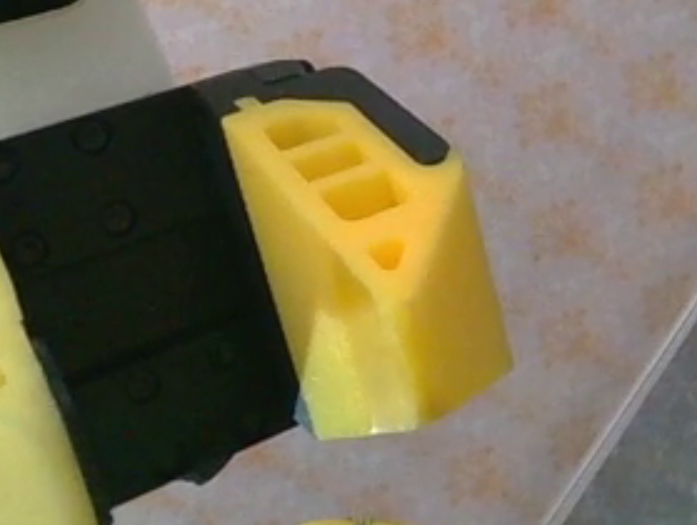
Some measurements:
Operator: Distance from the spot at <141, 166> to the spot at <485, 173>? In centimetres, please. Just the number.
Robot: 62.4
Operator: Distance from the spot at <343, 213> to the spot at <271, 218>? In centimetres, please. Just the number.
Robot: 1.9
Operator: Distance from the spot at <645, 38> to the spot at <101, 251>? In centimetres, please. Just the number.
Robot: 68.0
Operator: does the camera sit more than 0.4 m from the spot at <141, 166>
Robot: No
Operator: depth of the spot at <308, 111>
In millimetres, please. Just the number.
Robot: 152
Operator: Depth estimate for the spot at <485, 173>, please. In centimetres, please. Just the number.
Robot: 77.4
